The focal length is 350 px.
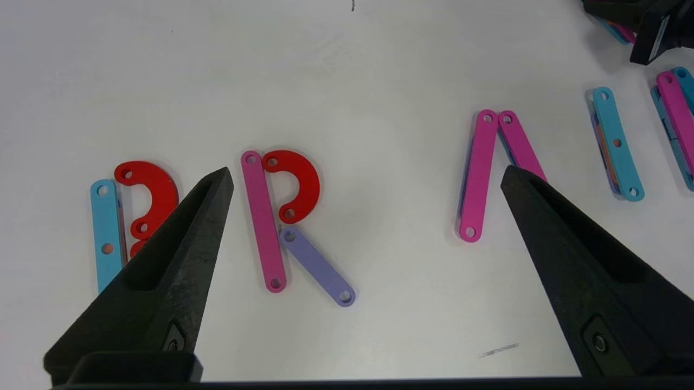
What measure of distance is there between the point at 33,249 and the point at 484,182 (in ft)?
1.34

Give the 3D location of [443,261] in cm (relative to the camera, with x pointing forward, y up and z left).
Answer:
(32.0, -6.3, -9.1)

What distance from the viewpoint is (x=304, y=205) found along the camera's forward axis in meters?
0.32

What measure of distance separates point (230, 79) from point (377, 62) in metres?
0.15

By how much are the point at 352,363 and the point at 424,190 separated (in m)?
0.17

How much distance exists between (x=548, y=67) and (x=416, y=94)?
153 mm

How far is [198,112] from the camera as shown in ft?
1.11

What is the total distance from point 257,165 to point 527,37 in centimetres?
32.6

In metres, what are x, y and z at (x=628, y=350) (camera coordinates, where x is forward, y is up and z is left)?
(0.069, -0.032, -0.057)

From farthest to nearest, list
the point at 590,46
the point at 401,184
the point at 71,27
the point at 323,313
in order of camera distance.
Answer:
the point at 590,46, the point at 71,27, the point at 401,184, the point at 323,313

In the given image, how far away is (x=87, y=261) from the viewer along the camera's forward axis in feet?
0.99

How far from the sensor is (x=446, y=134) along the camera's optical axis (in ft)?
1.15

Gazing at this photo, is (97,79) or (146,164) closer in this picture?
(146,164)

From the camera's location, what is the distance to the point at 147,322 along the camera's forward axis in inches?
2.63

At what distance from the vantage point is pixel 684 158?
352mm

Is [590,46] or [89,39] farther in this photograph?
[590,46]

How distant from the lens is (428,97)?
35.8 centimetres

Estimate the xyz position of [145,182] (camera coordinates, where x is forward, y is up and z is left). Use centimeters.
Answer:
(31.0, 0.9, 17.7)

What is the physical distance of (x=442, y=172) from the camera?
0.34m

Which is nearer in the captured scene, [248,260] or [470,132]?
[248,260]

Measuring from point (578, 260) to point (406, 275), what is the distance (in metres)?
0.24

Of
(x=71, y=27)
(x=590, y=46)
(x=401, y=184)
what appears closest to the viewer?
(x=401, y=184)

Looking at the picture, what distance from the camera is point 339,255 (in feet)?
1.04
